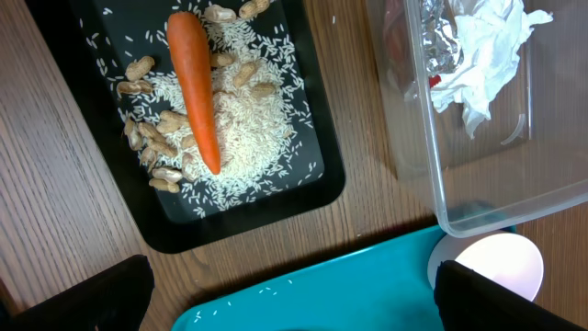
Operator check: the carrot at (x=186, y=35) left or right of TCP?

Pretty sure it's left.

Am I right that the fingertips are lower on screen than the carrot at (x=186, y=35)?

Yes.

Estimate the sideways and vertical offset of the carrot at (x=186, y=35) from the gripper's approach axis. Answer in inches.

To line the gripper up with the carrot at (x=186, y=35) in its own frame, it should move 3.3 in to the left and 2.4 in up.

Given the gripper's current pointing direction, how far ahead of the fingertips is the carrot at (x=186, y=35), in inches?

Estimated 7.0 in.

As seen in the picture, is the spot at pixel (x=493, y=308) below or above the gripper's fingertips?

The spot at pixel (x=493, y=308) appears below the gripper's fingertips in the picture.

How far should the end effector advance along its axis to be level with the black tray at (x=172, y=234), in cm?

15.8 cm from the fingertips.

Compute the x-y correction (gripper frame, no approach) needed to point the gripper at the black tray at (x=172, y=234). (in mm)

Move the gripper 118 mm to the left and 114 mm down.

